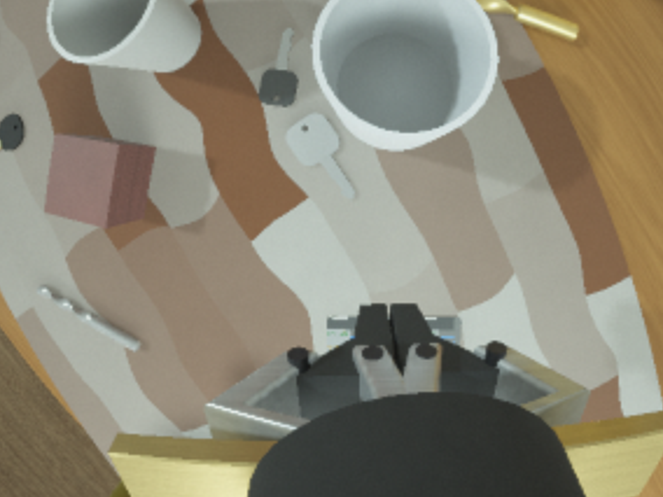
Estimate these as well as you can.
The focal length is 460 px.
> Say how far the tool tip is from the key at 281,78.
19.7 centimetres.
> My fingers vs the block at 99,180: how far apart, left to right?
Left: 14.8 centimetres.
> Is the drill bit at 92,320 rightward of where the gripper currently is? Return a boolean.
False
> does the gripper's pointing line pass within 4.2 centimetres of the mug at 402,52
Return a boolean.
False
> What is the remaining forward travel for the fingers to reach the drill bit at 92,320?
14.9 centimetres.
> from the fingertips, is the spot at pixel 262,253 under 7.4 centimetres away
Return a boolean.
False
